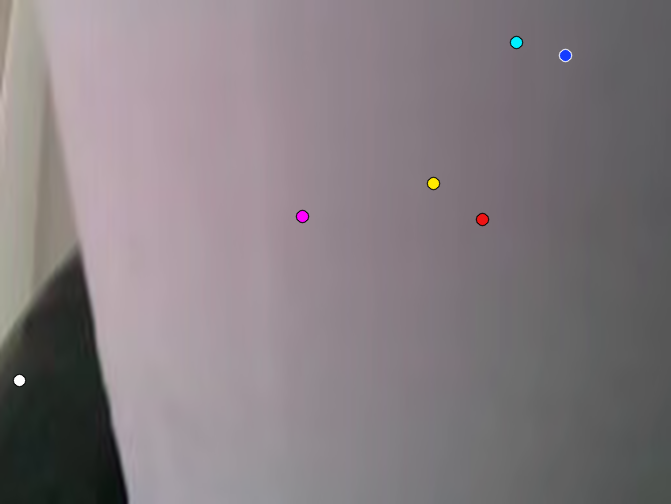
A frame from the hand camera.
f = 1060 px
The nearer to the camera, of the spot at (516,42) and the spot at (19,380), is the spot at (516,42).
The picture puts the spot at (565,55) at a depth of 0.046 metres.
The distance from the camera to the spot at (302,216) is 0.053 metres.
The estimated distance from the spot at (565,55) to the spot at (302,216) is 0.015 metres.
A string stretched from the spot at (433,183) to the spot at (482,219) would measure 0.003 metres.
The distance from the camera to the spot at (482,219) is 0.052 metres.
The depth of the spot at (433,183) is 0.051 metres.
